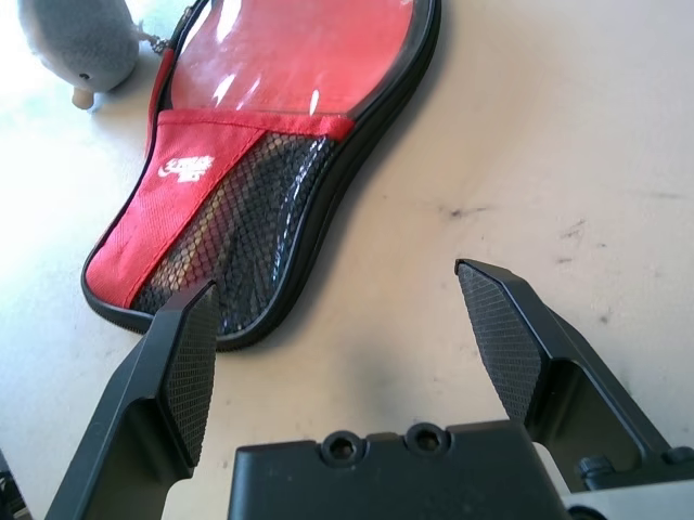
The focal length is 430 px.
(1) In this picture, how far from the camera is the spot at column 474, row 450, in metres? Tell me briefly.
Solution: I'd say 0.061 m.
(2) Find the distance between the spot at column 460, row 441 and the camera. (in metres) Tell me briefly.
Solution: 0.063 m or so.
(3) So how far is the spot at column 460, row 441 from the spot at column 497, row 482, in metres? Tell me briefly.
Solution: Looks like 0.008 m.
(4) Could you estimate how far the spot at column 551, row 407 is from the camera, in metres? Tell me briefly.
Solution: I'd say 0.088 m.
